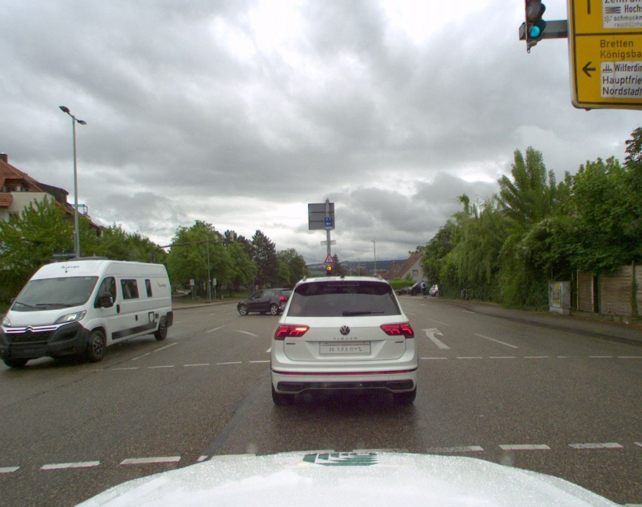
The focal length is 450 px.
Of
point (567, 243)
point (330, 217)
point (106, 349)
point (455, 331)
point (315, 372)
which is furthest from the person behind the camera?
point (330, 217)

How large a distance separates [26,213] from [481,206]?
3338cm

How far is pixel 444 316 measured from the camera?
2051 cm

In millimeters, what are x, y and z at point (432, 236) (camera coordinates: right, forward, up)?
(11797, 47040, 1674)

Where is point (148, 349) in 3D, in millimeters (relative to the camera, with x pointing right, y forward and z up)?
(-4589, 12058, -2556)

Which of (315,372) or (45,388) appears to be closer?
(315,372)

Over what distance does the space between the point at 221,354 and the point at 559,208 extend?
57.6 feet

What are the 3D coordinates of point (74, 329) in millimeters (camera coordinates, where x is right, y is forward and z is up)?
(-5529, 10243, -1703)

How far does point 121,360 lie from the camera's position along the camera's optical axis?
10130mm

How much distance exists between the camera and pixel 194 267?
192ft

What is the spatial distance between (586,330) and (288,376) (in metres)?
12.2

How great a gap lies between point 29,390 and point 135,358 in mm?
3105

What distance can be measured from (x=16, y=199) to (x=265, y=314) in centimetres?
2854

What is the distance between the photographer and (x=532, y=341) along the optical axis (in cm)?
1138

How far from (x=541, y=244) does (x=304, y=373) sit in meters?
16.8

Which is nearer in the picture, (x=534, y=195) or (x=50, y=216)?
(x=534, y=195)

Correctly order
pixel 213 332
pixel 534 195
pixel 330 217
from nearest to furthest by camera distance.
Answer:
pixel 213 332
pixel 534 195
pixel 330 217

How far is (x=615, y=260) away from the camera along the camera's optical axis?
1546 cm

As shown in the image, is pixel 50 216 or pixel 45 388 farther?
pixel 50 216

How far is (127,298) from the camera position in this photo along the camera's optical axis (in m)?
12.2

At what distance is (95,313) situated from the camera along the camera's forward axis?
10.8 metres

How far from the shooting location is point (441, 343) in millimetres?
11165

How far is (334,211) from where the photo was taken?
34.6m
